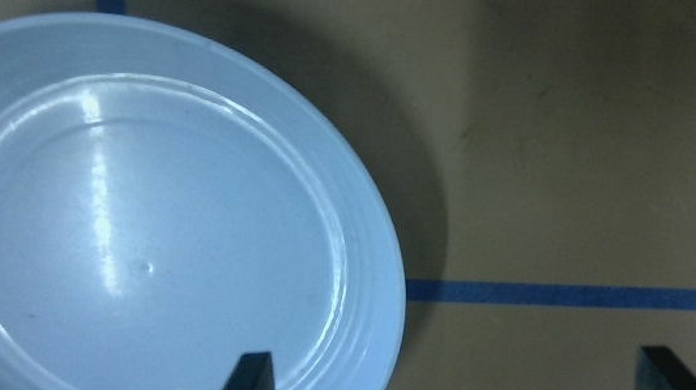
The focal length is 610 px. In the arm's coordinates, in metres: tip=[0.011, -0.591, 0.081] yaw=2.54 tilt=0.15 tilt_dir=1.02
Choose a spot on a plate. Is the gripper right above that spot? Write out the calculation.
Plate: at (184, 221)
Where the gripper would land: (435, 243)
Error right in the image: about -0.092 m
Error up in the image: about 0.014 m
Image right, in the arm's axes = (cos(yaw), sin(yaw)) = (cos(2.54), sin(2.54)) = (-0.824, 0.566)
Image up, in the arm's axes = (-sin(yaw), cos(yaw)) = (-0.566, -0.824)
Move = error right * image right + error up * image up = -0.092 * (-0.824, 0.566) + 0.014 * (-0.566, -0.824) = (0.068, -0.064) m
Goal = tip + move = (0.011, -0.591) + (0.068, -0.064) = (0.079, -0.655) m
Distance to move = sqrt(0.068^2 + (-0.064)^2) = 0.093 m
Lined up (within 0.02 m)? 0.093 >= 0.02, so no
